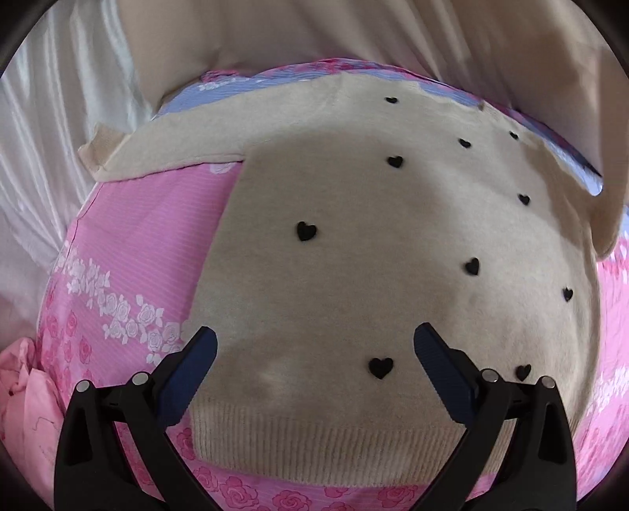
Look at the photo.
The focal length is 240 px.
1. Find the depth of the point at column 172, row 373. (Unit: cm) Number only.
6.9
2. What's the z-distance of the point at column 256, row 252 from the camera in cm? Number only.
20.5
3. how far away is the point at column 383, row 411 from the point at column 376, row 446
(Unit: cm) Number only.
3.2
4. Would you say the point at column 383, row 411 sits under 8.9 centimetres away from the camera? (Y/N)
N
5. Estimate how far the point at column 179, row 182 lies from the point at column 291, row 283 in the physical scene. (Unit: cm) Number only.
20.4
